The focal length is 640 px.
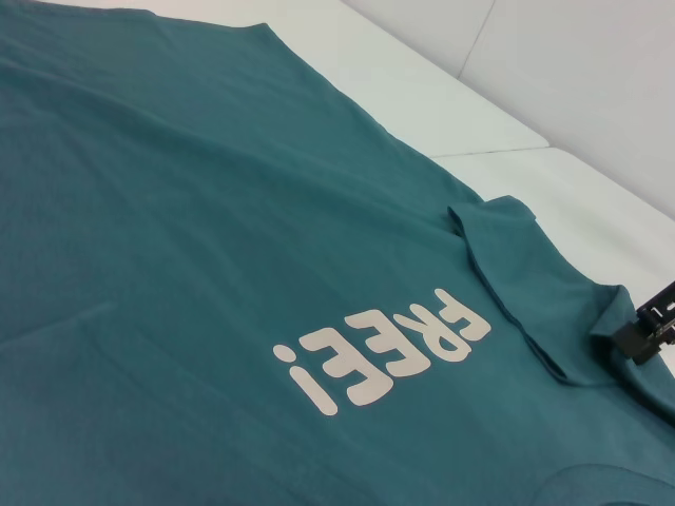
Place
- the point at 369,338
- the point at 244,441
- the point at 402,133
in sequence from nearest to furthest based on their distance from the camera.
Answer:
the point at 244,441
the point at 369,338
the point at 402,133

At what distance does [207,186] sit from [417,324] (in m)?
0.173

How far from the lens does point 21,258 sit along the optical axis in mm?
327

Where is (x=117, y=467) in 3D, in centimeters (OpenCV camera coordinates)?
(-8.3, 8.2, 25.1)

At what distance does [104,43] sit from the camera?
1.903 ft

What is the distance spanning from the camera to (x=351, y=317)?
0.387 meters

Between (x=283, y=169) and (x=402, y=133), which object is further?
(x=402, y=133)

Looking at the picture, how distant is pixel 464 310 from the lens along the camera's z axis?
0.440 m

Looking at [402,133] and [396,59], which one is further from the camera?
[396,59]

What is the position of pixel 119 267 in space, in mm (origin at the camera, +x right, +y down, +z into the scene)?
(-114, 6, 348)

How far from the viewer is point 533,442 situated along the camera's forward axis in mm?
357

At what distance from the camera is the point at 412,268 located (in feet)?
1.505

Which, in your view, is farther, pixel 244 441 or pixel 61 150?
pixel 61 150

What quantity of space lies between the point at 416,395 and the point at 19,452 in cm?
19.6

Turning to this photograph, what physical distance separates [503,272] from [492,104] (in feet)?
1.618

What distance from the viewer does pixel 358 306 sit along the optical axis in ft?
1.310

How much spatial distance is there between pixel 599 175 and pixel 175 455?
0.726 meters

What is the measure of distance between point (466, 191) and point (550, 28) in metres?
0.408

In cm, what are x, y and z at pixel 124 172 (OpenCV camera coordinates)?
(-13.5, -5.6, 42.5)

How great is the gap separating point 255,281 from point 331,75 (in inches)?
17.46

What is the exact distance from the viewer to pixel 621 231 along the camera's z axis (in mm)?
695

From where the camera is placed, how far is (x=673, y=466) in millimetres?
386

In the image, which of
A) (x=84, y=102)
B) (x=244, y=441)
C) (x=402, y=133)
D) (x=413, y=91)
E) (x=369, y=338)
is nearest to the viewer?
(x=244, y=441)
